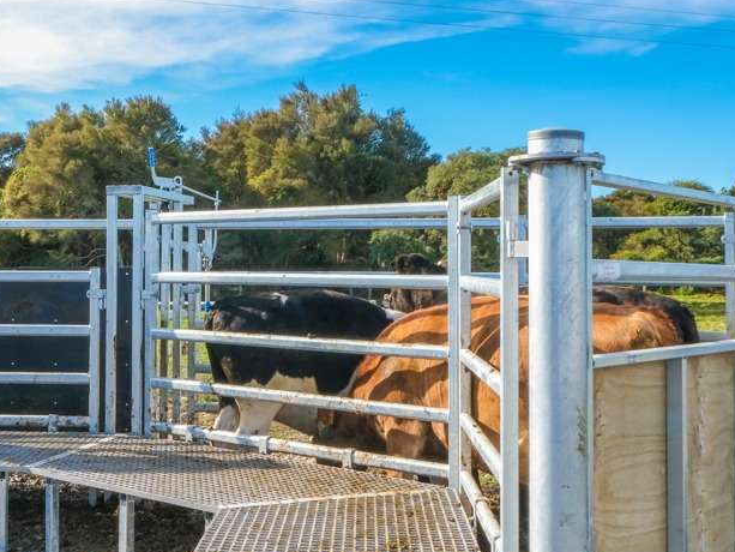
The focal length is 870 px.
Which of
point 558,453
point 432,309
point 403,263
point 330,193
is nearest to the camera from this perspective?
point 558,453

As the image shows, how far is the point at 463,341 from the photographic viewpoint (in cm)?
369

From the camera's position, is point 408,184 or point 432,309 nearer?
point 432,309

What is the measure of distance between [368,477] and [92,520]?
5.80 ft

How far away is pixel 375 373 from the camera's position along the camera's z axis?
15.2 ft

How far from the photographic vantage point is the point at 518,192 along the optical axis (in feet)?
8.77

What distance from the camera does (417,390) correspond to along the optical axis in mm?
4361

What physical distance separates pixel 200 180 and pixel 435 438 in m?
33.7

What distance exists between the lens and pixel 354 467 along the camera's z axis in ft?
14.3

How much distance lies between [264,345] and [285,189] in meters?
33.8

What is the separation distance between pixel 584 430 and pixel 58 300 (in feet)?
12.9

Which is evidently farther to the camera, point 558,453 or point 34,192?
point 34,192

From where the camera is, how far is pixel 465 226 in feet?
11.6

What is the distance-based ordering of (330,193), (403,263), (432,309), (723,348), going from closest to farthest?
(723,348) < (432,309) < (403,263) < (330,193)

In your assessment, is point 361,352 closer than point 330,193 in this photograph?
Yes

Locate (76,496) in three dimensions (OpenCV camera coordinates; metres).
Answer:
(-1.81, 1.37, 5.33)

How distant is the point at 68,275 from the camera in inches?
196

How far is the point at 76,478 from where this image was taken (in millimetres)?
3963

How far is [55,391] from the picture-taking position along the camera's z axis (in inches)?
210

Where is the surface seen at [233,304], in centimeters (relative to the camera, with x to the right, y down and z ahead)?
(-88, 18, 564)

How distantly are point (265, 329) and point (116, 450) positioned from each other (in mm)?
1335

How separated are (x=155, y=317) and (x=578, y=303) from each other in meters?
3.31

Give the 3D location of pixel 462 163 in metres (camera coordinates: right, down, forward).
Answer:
(4.04, -4.88, 38.26)
